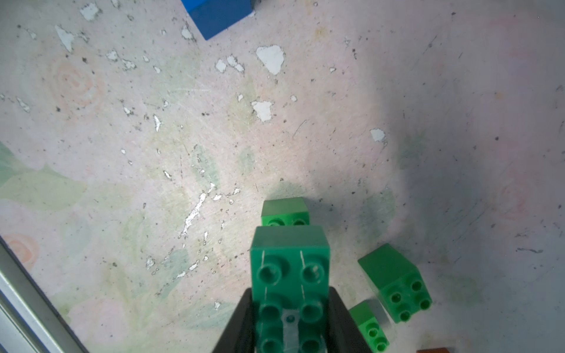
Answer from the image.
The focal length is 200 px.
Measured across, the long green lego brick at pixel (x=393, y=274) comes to 0.033 m.
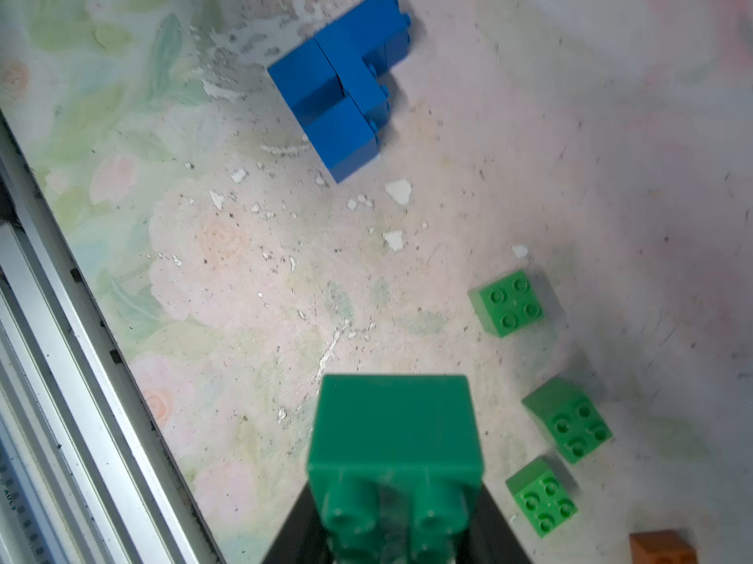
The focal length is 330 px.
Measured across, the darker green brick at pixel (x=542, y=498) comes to 0.030 m.
